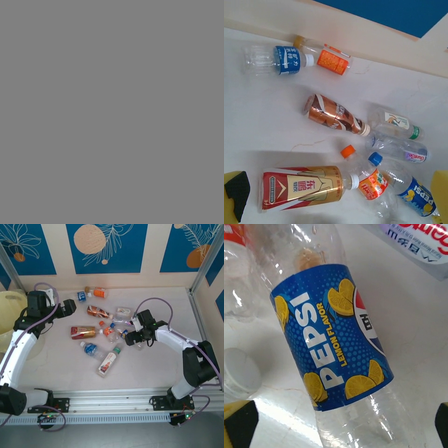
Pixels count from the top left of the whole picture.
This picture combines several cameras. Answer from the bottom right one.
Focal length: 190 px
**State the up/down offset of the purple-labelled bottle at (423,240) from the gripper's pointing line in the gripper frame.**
In the gripper frame, the vertical correction needed to align with the purple-labelled bottle at (423,240) is 7.5 centimeters up.

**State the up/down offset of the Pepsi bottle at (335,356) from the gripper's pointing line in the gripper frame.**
In the gripper frame, the vertical correction needed to align with the Pepsi bottle at (335,356) is 1.9 centimeters up.

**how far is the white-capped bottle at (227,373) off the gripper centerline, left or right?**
The left-right offset of the white-capped bottle at (227,373) with respect to the end effector is 8.2 centimeters left.

